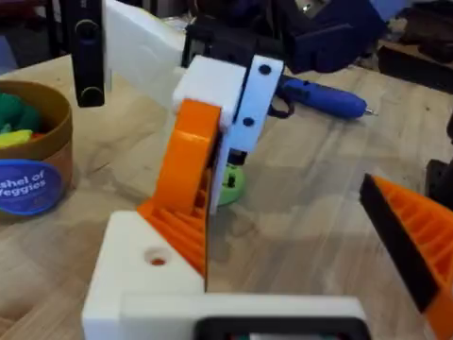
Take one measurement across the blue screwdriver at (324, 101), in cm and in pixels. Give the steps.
Physical size ≈ 4.6 cm
Edge pixels: (322, 111), (329, 87)
Size in the image = sqrt((329 - 322)^2 + (111 - 87)^2) = 25 px
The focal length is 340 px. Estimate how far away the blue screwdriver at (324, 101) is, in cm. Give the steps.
Depth = focal length * physical size / size in the image = 340 * 4.6 / 25 = 62.6 cm
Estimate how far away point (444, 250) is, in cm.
11.8
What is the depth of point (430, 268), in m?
0.115
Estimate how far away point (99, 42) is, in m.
0.289
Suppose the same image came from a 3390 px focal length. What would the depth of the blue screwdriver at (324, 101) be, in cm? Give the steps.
Depth = focal length * physical size / size in the image = 3390 * 4.6 / 25 = 623.8 cm
